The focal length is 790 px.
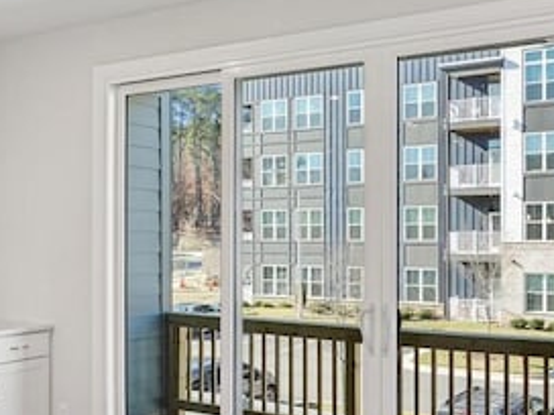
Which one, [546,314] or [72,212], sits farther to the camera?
[72,212]

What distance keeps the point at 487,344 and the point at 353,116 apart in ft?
3.98

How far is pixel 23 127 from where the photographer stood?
4.95 m

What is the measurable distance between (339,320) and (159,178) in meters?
1.36

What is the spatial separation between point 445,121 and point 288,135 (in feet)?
2.73

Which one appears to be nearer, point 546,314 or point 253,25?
point 546,314

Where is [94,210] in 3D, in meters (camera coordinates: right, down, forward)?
(-1.05, 0.02, 4.58)

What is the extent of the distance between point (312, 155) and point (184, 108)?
2.95 ft

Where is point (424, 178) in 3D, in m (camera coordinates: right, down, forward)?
(0.66, -0.13, 3.56)

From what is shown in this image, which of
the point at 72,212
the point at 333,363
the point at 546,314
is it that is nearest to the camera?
the point at 546,314

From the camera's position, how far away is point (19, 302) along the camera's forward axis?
4.93 meters

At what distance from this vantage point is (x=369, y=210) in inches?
144

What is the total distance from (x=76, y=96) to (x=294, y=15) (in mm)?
1542

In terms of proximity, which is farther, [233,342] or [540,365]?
[233,342]

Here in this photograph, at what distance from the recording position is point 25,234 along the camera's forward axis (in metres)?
4.91

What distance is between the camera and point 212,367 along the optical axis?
13.8 ft

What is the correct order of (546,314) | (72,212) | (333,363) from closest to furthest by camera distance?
(546,314), (333,363), (72,212)

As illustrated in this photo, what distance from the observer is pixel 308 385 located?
12.9 ft

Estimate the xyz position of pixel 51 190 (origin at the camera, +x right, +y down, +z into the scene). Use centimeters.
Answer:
(-136, -10, 481)

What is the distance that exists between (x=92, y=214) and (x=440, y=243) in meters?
2.09

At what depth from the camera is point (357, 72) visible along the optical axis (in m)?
3.76

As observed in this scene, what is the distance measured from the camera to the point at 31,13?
14.6ft

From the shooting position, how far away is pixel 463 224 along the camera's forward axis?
3458 mm
